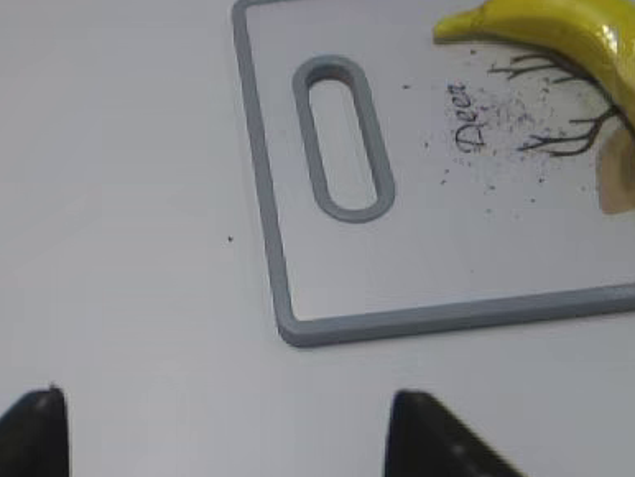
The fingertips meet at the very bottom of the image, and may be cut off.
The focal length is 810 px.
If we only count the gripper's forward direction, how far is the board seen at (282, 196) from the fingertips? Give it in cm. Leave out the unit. 28.8
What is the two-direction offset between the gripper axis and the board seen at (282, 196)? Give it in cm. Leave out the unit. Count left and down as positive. -3.2, 5.1
